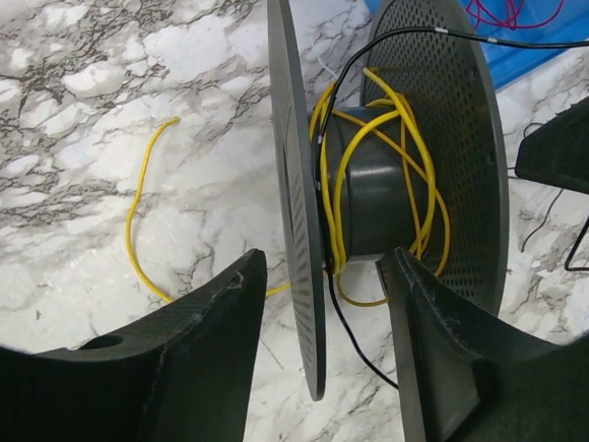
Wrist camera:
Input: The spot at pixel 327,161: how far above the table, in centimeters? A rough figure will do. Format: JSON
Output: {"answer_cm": 14}
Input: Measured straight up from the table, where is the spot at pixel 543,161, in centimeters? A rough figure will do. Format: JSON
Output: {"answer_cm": 21}
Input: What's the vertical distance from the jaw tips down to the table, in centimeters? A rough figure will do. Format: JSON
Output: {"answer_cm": 18}
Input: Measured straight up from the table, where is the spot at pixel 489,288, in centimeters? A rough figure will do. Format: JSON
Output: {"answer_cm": 18}
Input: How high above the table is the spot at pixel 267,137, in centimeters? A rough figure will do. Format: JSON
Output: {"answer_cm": 0}
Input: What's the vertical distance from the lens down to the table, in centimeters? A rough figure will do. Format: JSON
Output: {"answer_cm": 33}
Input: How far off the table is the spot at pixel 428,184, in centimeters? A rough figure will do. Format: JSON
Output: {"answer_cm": 15}
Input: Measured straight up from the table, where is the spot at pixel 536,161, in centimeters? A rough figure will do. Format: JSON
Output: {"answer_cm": 21}
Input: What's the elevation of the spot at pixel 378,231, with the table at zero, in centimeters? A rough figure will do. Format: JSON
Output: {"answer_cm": 13}
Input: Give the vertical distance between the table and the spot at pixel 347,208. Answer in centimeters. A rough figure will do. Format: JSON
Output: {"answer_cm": 13}
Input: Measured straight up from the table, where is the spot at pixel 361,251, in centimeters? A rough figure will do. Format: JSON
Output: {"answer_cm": 12}
